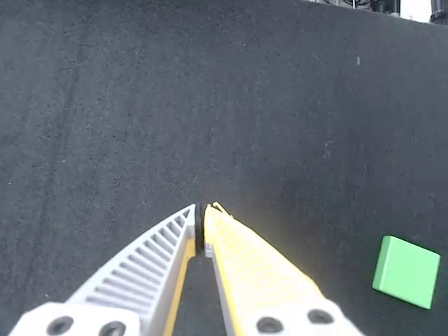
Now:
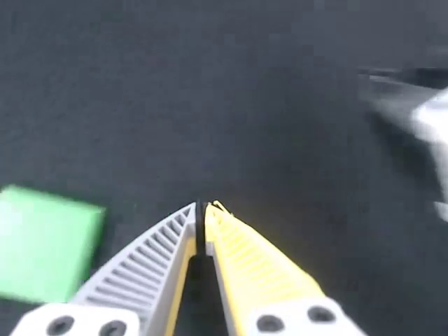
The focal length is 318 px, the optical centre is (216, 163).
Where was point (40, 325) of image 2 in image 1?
on the gripper
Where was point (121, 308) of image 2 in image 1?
on the gripper
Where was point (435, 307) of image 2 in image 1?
out of view
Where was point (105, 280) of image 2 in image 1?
on the gripper
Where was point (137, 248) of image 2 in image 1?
on the gripper
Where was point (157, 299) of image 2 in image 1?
on the gripper
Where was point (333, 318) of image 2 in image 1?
on the gripper
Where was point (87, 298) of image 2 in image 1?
on the gripper
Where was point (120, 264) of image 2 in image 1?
on the gripper
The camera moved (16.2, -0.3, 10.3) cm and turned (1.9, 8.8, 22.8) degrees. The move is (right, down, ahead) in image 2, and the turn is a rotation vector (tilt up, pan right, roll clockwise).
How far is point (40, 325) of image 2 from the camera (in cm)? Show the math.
In image 1: it moves with the camera, so can't triangulate
Depth by eye: about 6.9 cm
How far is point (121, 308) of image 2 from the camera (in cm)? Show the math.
In image 1: it moves with the camera, so can't triangulate
Depth by eye: about 7.8 cm
